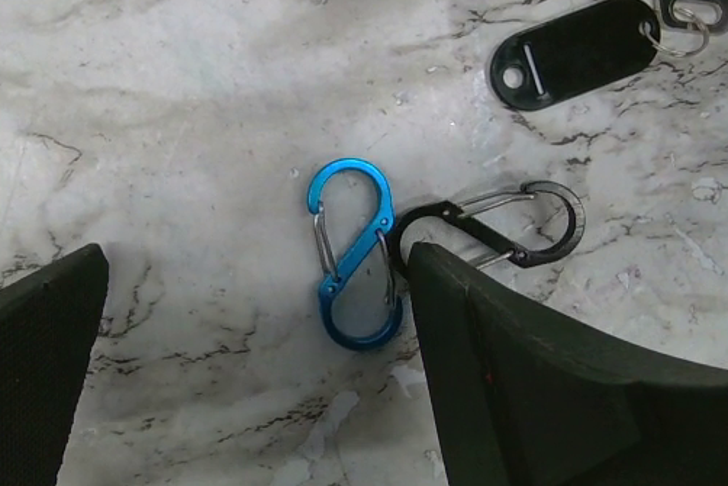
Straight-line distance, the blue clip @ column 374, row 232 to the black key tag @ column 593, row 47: 7.9 centimeters.
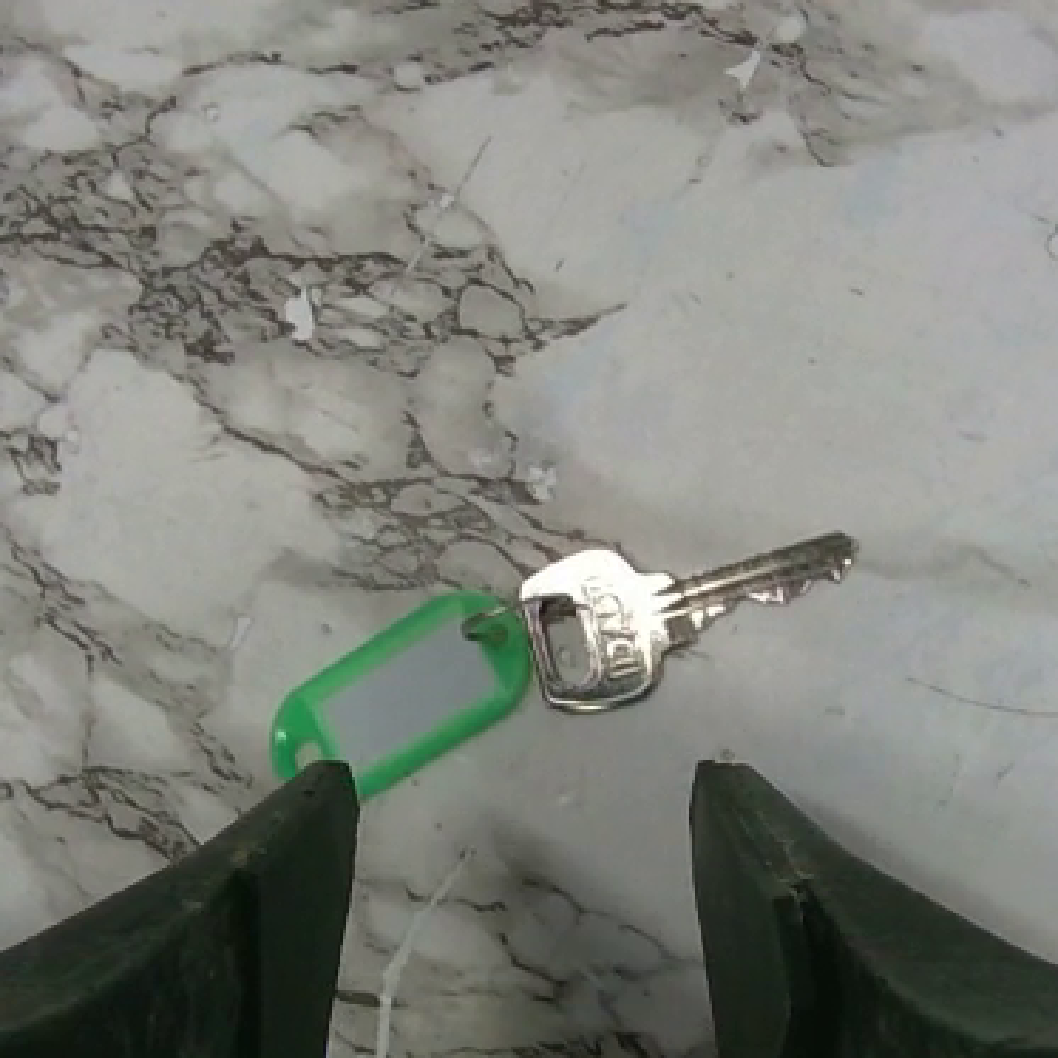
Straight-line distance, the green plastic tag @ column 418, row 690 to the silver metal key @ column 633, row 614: 3.7 centimeters.
